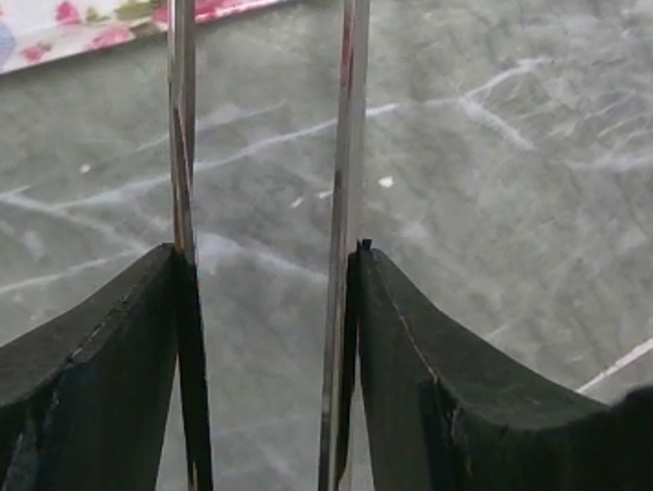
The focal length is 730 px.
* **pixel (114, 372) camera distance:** 9.7 cm
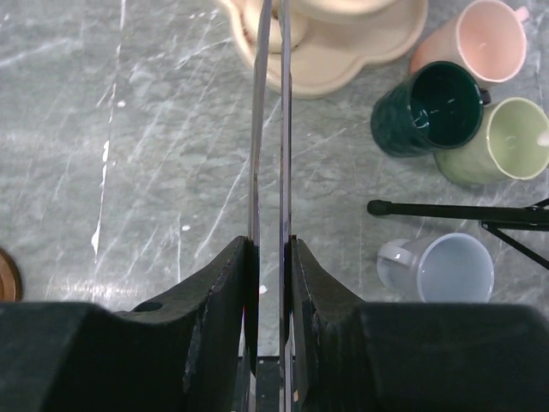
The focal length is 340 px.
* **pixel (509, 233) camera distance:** 45.2 cm
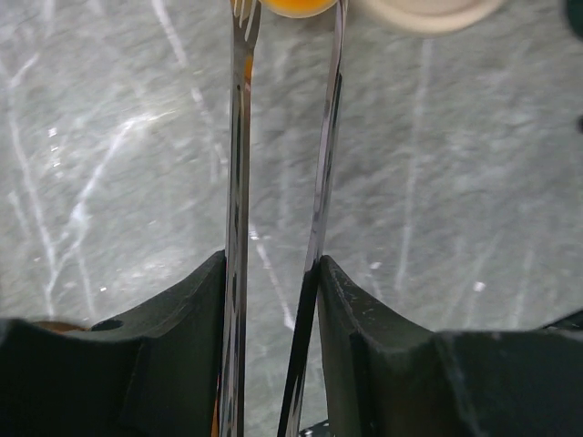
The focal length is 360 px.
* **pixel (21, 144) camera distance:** 24.1 cm
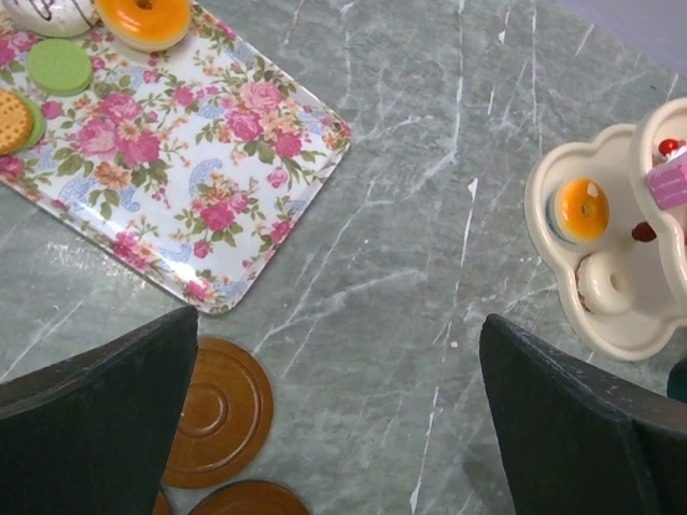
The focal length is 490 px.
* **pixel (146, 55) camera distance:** 41.0 cm
